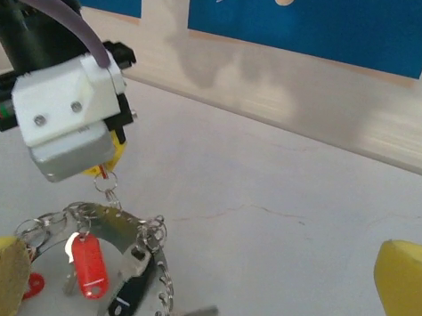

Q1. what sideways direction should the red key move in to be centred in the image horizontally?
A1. right

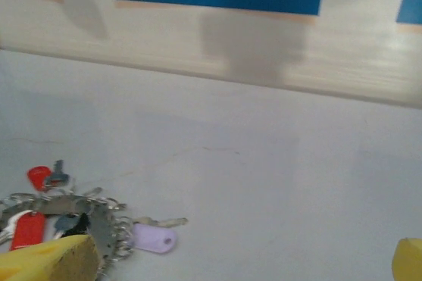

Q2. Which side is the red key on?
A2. left

